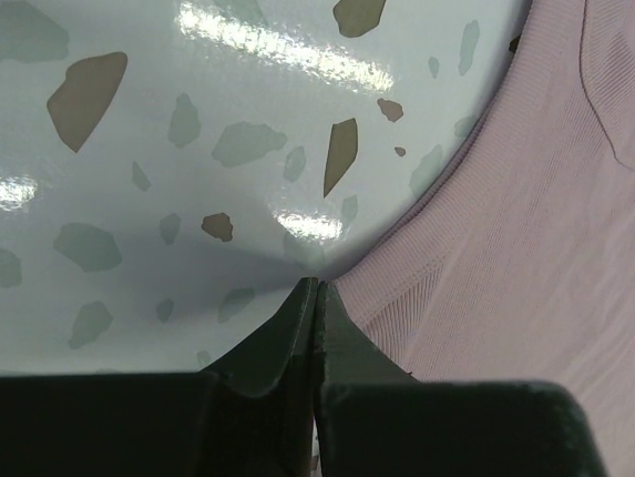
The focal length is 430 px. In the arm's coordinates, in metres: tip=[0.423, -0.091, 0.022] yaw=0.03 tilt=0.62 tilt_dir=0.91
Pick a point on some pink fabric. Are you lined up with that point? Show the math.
Pink fabric: pixel (538, 265)
Spot straight below the gripper: (307, 274)
Gap right in the picture ≈ 0.119 m
Gap up in the picture ≈ -0.022 m, ignoring height (the point only appears above the landing spot because of the viewpoint)
Picture right, in the arm's axes = (cos(yaw), sin(yaw)) = (cos(0.03), sin(0.03)) = (1.000, 0.030)
Picture up, in the arm's axes = (-sin(yaw), cos(yaw)) = (-0.030, 1.000)
Move = gap right * picture right + gap up * picture up = 0.119 * (1.000, 0.030) + (-0.022) * (-0.030, 1.000) = (0.120, -0.018) m
Goal = tip + move = (0.423, -0.091) + (0.120, -0.018) = (0.543, -0.109) m
Length of the move = sqrt(0.120^2 + (-0.018)^2) = 0.121 m
Lined up (within 0.02 m)? 0.121 >= 0.02, so no
